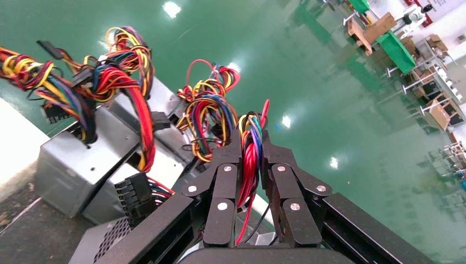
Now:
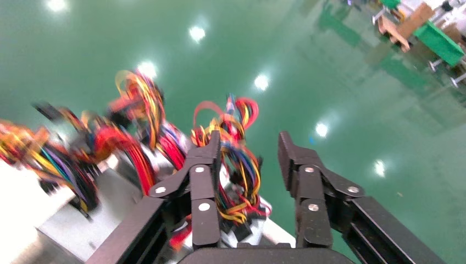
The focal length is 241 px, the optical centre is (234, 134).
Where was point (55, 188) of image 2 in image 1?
[57, 116]
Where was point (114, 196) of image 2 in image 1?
[108, 132]
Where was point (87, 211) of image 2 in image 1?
[85, 140]
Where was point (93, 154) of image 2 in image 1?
[95, 91]
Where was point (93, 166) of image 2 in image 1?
[94, 102]
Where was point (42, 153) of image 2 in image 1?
[49, 80]
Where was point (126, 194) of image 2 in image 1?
[119, 133]
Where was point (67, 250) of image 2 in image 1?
[69, 169]
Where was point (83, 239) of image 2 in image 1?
[84, 163]
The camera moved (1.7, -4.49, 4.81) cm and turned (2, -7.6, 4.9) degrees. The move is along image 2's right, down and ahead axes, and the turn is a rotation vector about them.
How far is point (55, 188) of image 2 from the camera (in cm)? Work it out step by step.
Match in image 1: (57, 116)
Lens distortion: small
Corrected for the turn = (57, 116) rotated by (-2, 7.6, -4.9) degrees = (102, 138)
Parallax in y = 138 - 188 = -50 px
Pixels from centre = 138 - 134 = 4 px
Depth = (focal length * move down - pixels from centre * move ahead) / parallax = (241 * (-4.49) - 4 * 4.81) / (-50) = (-1082.09 - 19.24) / (-50) = -1101.33 / (-50) = 22.0 cm
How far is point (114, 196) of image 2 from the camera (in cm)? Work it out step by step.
Match in image 1: (108, 132)
Lens distortion: small
Corrected for the turn = (108, 132) rotated by (-2, 7.6, -4.9) degrees = (147, 149)
Parallax in y = 149 - 196 = -47 px
Pixels from centre = 149 - 134 = 15 px
Depth = (focal length * move down - pixels from centre * move ahead) / parallax = (241 * (-4.49) - 15 * 4.81) / (-47) = (-1082.09 - 72.15) / (-47) = -1154.24 / (-47) = 24.6 cm
